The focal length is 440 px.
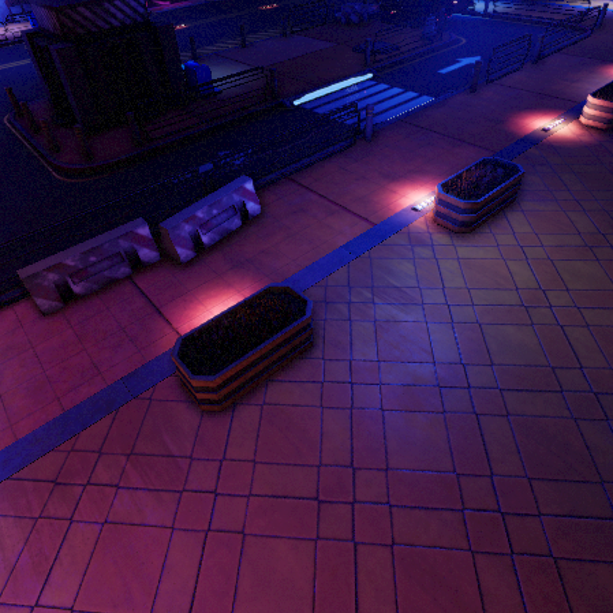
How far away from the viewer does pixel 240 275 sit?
8.83m

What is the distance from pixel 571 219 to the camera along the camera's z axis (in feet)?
32.1

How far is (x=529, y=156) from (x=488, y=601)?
10.8m

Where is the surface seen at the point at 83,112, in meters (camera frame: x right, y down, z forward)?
(-7.39, -6.43, 13.70)

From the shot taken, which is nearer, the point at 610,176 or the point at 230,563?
the point at 230,563

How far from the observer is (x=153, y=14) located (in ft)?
97.0

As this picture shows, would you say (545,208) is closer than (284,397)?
No

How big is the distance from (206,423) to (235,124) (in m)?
11.6

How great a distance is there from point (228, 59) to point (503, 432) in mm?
20219

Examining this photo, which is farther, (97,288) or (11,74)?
(11,74)

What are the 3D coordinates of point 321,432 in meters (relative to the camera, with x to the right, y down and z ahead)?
(0.19, 1.76, 6.39)

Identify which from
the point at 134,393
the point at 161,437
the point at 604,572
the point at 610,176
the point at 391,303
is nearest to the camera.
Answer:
the point at 604,572

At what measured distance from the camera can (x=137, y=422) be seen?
6.56m

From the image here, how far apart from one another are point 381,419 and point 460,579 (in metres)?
2.03

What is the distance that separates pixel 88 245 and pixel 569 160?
12.1 metres

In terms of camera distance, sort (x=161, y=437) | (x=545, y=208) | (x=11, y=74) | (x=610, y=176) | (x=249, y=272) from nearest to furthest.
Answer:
(x=161, y=437)
(x=249, y=272)
(x=545, y=208)
(x=610, y=176)
(x=11, y=74)

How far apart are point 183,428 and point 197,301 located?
2.66 m

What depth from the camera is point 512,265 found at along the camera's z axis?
8.77 metres

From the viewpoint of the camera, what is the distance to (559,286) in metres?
8.32

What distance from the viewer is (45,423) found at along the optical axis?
6561 millimetres

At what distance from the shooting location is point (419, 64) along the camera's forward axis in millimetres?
18588

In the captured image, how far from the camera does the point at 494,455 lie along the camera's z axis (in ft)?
20.0

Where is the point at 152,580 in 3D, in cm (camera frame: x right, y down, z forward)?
(-177, 310, 516)
